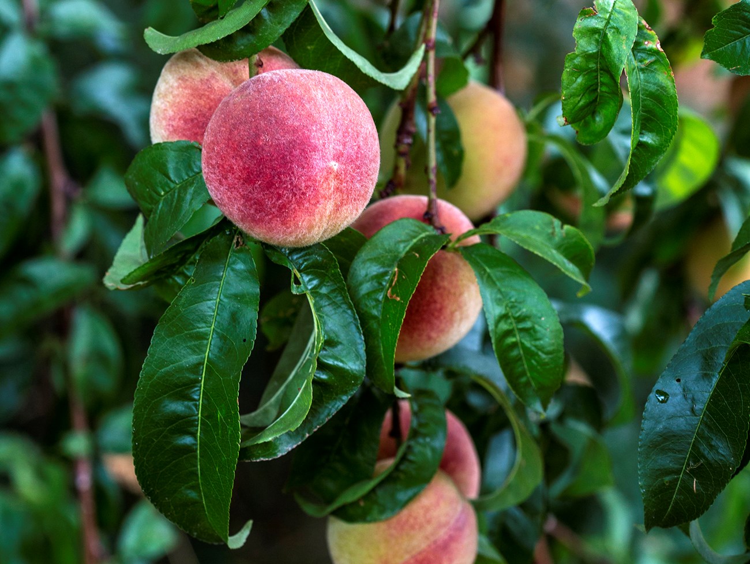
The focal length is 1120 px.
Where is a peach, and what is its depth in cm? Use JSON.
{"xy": [291, 156], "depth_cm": 41.2}
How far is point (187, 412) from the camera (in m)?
0.42
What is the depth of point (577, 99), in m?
0.41
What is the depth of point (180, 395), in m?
0.42
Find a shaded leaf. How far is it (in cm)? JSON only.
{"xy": [198, 392], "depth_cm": 41.9}
